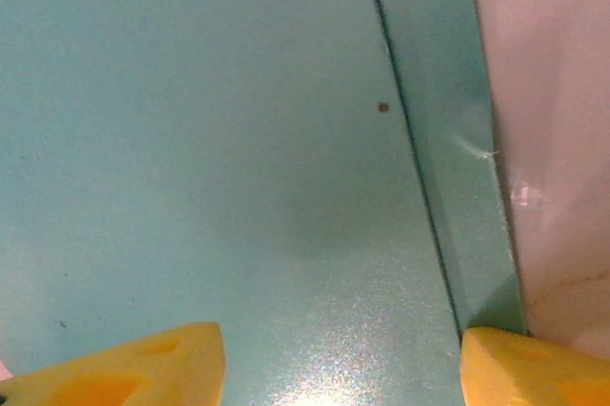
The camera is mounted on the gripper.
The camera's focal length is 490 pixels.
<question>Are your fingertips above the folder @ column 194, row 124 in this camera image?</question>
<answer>no</answer>
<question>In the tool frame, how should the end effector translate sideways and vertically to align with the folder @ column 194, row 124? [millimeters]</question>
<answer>left 30, then up 37</answer>
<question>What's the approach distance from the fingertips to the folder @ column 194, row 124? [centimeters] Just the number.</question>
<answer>2.2</answer>
